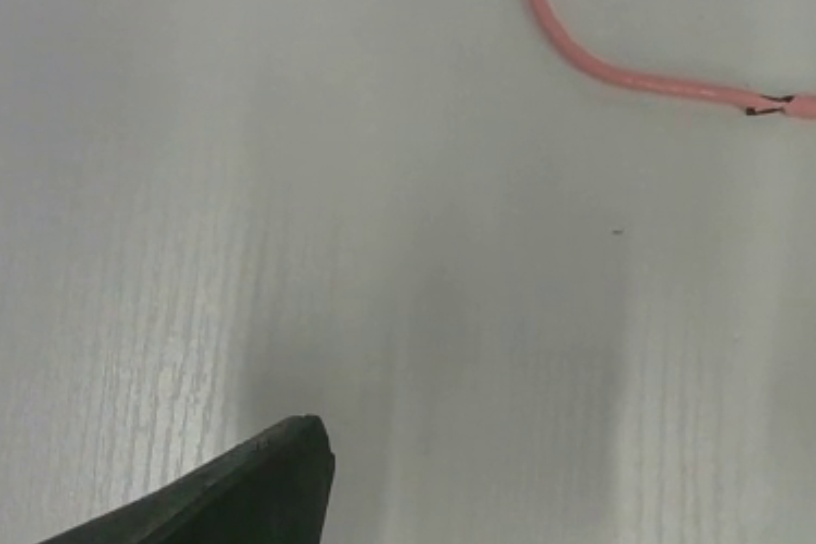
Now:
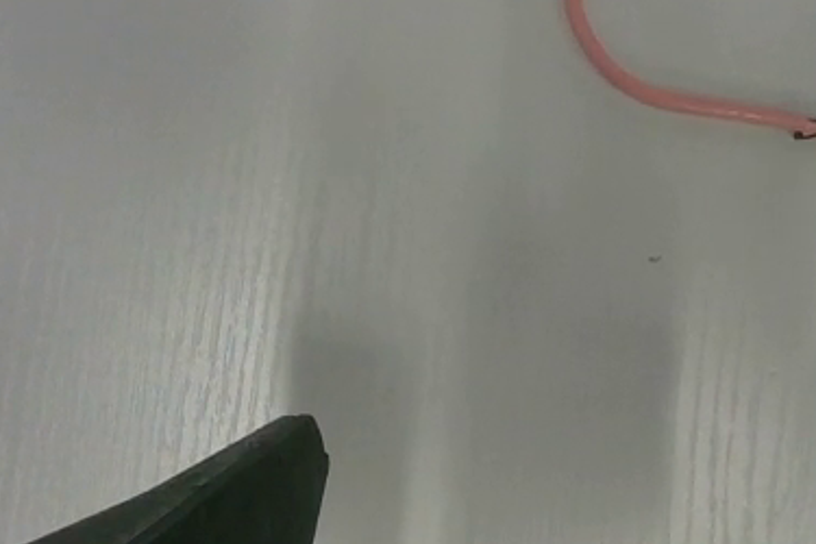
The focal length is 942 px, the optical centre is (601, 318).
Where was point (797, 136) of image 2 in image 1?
[749, 112]
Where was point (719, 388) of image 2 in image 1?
[684, 355]
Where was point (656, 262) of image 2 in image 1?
[619, 234]
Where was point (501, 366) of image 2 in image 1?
[474, 339]
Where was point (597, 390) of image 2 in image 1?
[567, 360]
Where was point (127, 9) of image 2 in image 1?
out of view
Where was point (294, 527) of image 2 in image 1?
on the gripper
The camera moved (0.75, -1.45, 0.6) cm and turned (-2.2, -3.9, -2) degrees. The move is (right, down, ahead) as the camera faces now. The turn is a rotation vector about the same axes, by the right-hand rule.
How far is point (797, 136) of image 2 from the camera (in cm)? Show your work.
In image 1: (749, 112)
Lens distortion: small
With the camera's turn undone = (749, 112) rotated by (2.2, 3.9, 2) degrees = (825, 77)
Shift in y = 77 − 136 = -59 px
Pixels from centre = 77 − 318 = -241 px
Depth = (focal length × move down − pixels from centre × move ahead) ÷ shift = (942 × (-1.45) − (-241) × 0.6) ÷ (-59) = (-1365.9 − (-144.6)) ÷ (-59) = -1221.3 ÷ (-59) = 20.7 cm
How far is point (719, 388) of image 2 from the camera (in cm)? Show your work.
In image 1: (684, 355)
Lens distortion: small
With the camera's turn undone = (684, 355) rotated by (2.2, 3.9, 2) degrees = (748, 323)
Shift in y = 323 − 388 = -65 px
Pixels from centre = 323 − 318 = 5 px
Depth = (focal length × move down − pixels from centre × move ahead) ÷ shift = (942 × (-1.45) − 5 × 0.6) ÷ (-65) = (-1365.9 − 3) ÷ (-65) = -1368.9 ÷ (-65) = 21.1 cm
